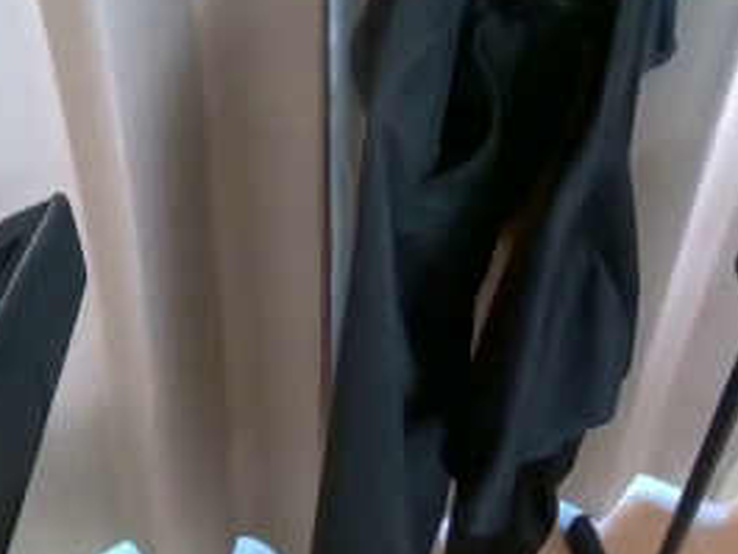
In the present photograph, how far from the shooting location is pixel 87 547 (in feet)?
4.32

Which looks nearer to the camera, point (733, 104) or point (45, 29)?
point (45, 29)

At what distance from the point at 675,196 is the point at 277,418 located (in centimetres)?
55.2

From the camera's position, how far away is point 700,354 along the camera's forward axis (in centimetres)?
126.6

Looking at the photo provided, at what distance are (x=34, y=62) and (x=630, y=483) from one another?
110.5 cm

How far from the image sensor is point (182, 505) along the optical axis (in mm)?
1204

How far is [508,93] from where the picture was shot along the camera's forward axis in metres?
0.51

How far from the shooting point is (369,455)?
1.815 feet

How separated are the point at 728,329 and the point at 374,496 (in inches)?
31.79

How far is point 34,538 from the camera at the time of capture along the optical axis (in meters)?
1.25

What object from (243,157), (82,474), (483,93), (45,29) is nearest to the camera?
(483,93)

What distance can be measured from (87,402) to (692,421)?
2.830 ft

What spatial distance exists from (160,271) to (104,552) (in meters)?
0.61

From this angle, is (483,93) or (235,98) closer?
(483,93)

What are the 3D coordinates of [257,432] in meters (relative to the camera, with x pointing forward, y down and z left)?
(1.191, 0.202, 0.146)

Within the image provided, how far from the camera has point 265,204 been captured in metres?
0.92

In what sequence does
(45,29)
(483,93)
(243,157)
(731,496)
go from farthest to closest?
1. (731,496)
2. (243,157)
3. (45,29)
4. (483,93)

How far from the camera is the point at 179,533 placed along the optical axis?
4.058ft

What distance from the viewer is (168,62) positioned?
77.3 centimetres

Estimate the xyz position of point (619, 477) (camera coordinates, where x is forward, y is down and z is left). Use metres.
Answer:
(1.377, 0.299, -0.374)

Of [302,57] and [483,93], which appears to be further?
[302,57]

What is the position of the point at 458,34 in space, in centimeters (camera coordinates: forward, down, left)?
(46.0, -12.3, -4.5)

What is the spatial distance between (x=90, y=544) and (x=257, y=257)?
0.60m
